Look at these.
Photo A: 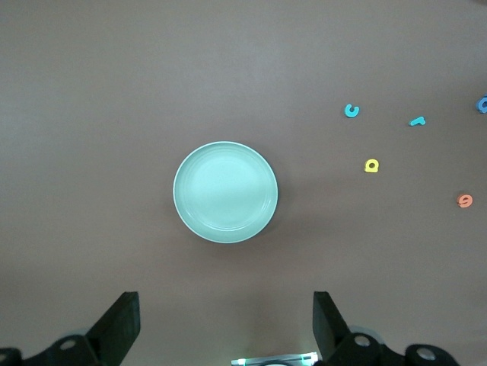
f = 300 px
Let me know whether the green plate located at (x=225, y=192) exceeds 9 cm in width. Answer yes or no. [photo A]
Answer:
yes
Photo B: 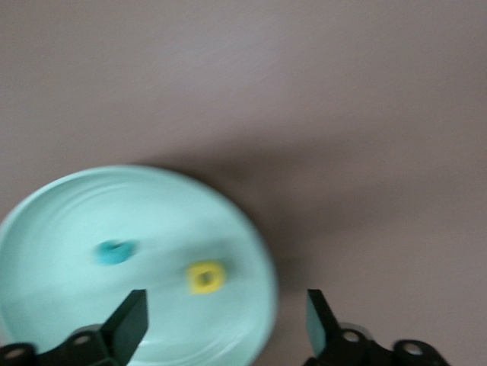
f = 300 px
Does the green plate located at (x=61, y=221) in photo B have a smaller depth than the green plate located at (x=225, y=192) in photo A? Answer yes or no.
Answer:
yes
